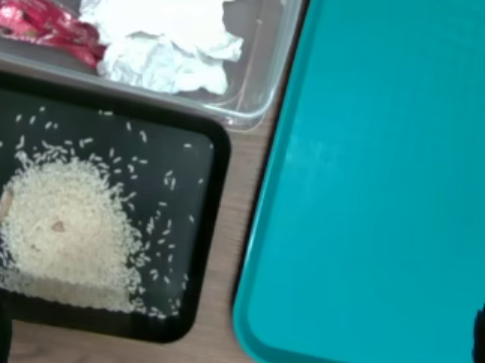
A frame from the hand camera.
Lateral offset direction of the teal tray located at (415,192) relative to the TCP: left or right?
Answer:
Confirmed: right.
